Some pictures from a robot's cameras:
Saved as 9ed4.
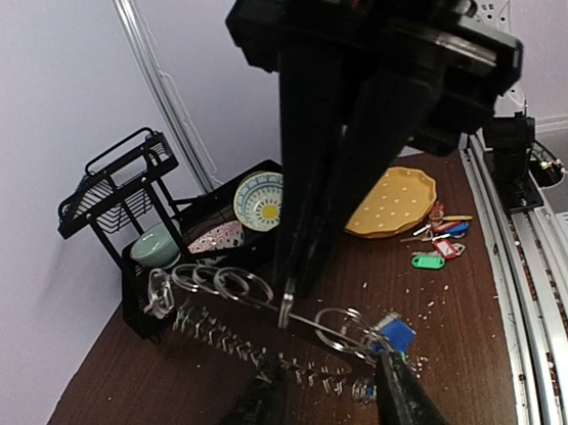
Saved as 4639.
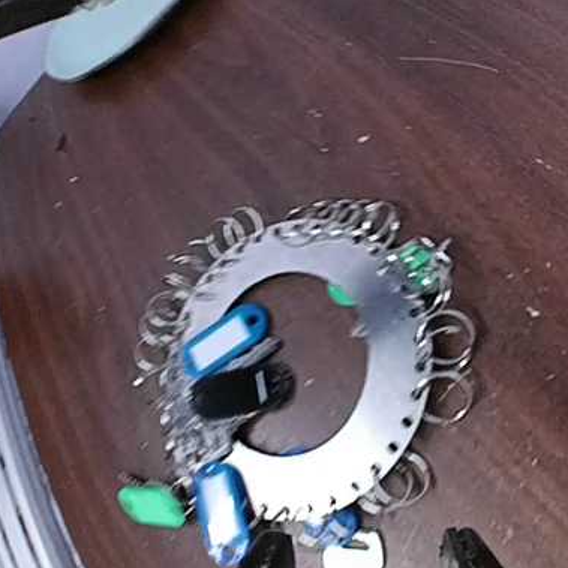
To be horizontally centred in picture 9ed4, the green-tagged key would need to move left.
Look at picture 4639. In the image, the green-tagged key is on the left.
